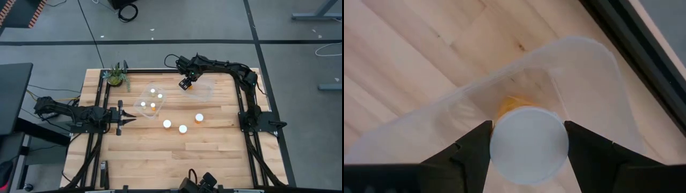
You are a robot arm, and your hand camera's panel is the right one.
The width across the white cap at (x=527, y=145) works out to 1.7 inches.
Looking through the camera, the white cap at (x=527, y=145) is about 3.6 inches away.
